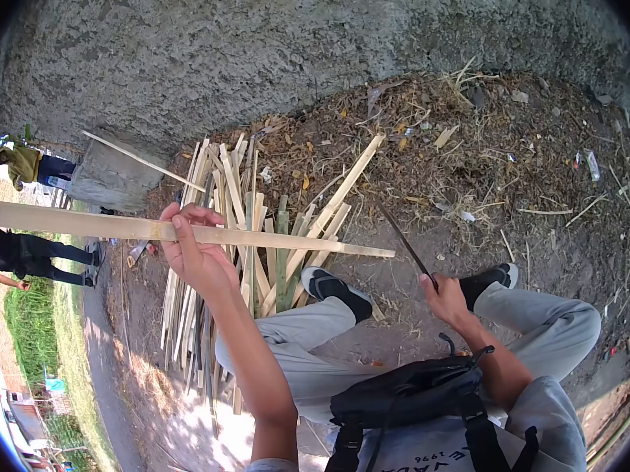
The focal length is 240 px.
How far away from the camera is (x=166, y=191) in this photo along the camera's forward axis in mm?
1177

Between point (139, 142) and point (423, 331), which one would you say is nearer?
point (423, 331)

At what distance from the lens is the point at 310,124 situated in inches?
36.53

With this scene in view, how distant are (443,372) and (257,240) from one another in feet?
1.11

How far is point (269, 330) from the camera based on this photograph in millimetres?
509

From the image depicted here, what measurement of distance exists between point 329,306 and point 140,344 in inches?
61.51

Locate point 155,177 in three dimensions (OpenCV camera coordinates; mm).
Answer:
(-925, -342, 1161)

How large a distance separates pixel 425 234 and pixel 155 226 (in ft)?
2.42

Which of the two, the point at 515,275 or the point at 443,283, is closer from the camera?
the point at 443,283

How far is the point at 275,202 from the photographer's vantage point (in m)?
0.94

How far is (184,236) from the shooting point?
0.836ft

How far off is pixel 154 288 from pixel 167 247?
1334mm

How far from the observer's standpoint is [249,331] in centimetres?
32.0

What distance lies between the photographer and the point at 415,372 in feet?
0.93

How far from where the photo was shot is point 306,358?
1.411 feet

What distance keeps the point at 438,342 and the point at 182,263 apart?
28.78 inches

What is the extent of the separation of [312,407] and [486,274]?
0.61 meters

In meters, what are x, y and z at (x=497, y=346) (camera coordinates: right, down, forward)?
(0.342, 0.208, 0.324)

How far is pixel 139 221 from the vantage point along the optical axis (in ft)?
0.75

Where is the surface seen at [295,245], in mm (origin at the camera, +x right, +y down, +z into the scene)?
(-35, 17, 431)

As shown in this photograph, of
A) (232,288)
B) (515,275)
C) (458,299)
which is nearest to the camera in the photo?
(232,288)

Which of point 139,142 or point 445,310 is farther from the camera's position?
point 139,142

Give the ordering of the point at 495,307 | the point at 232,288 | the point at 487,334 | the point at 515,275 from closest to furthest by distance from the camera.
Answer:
the point at 232,288, the point at 487,334, the point at 495,307, the point at 515,275
